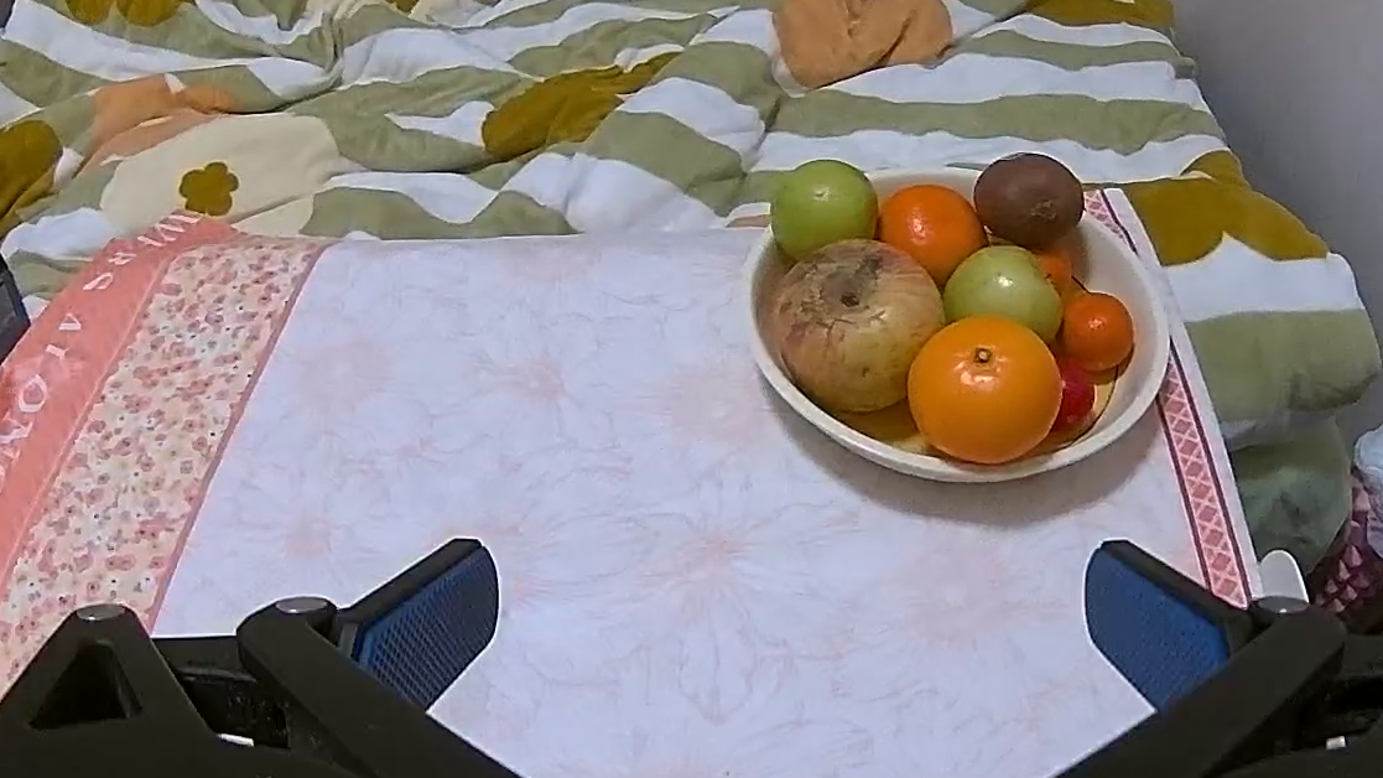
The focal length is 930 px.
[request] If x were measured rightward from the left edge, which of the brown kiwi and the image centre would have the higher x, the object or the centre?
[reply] the object
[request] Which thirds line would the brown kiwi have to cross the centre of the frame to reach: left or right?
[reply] left
